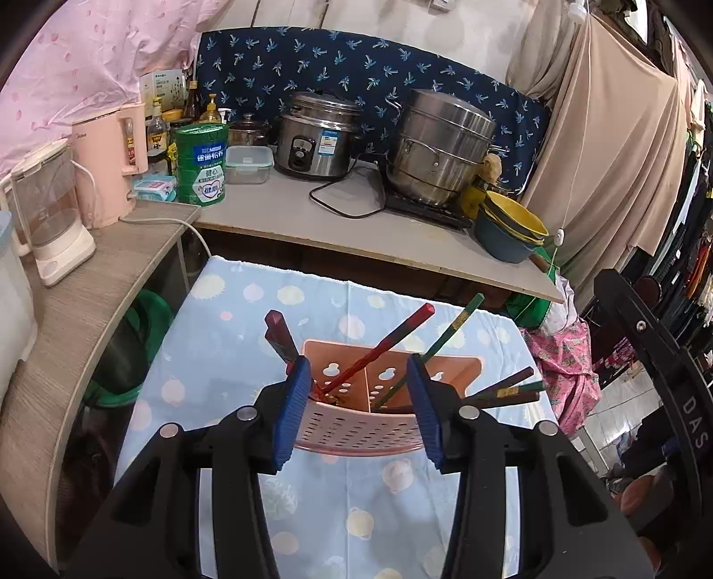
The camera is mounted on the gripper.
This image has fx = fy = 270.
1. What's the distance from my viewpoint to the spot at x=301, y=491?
That's 241mm.
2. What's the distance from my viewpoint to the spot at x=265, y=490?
That's 230mm.
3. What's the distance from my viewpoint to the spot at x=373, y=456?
That's 294mm.
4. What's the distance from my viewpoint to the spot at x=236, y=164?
That's 623mm.
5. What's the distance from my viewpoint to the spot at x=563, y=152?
That's 763mm.
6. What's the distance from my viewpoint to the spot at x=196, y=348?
That's 329mm.
